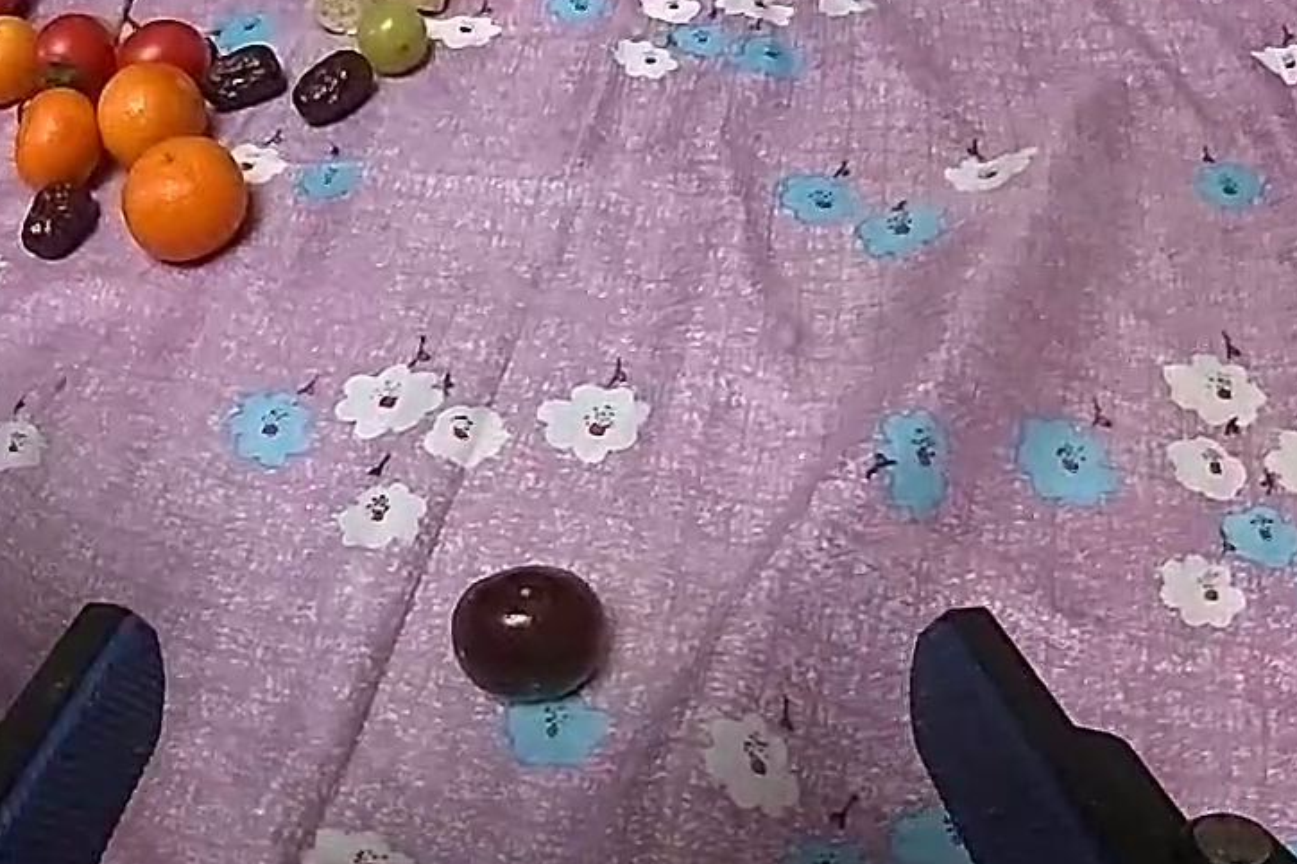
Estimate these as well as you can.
If the small orange located at [181, 198] were in the middle of the frame, which direction, left or right, would the camera turn to put the glossy dark round fruit located at [529, 626] there instead?
=> right
Turn this photo 90° to the right: does the small orange located at [181, 198] end up above or below the glossy dark round fruit located at [529, 626]?
=> above
